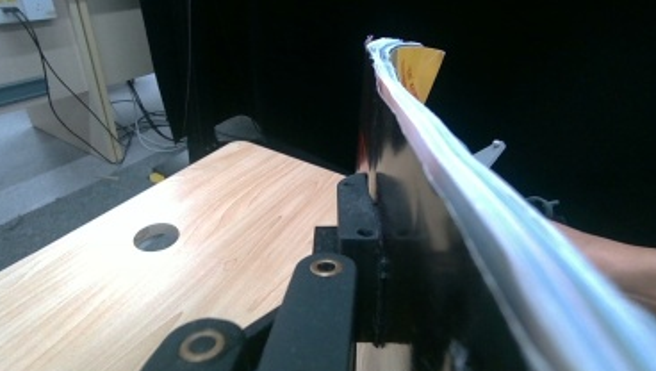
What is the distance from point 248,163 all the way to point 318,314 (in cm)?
56.0

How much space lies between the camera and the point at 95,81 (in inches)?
56.64

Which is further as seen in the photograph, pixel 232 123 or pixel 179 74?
pixel 232 123

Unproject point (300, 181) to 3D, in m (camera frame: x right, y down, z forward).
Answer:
(-0.041, -0.007, 0.579)

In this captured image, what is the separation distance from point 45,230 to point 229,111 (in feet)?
2.590

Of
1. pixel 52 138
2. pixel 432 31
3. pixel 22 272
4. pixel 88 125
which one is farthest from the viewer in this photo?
pixel 52 138

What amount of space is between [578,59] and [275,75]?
1.072m

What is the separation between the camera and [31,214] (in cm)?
132.4

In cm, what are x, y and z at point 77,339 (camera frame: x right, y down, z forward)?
(-21.8, 13.5, 33.9)

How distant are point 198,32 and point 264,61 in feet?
0.948

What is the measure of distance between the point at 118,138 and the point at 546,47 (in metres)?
1.601

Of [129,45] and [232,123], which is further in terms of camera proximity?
[232,123]

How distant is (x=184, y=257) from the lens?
0.429 metres

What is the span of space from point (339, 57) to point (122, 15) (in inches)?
32.72

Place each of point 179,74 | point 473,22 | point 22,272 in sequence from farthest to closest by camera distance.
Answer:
point 179,74
point 473,22
point 22,272

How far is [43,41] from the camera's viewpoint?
1.251 metres

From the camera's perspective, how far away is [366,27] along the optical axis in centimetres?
124.6

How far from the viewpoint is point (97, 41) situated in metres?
1.403

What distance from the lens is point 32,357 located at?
12.74 inches

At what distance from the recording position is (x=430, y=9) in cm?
106.0

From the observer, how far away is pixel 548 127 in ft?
3.168

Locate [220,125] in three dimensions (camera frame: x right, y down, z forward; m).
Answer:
(-0.476, -0.265, 1.718)

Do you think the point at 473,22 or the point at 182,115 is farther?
the point at 182,115
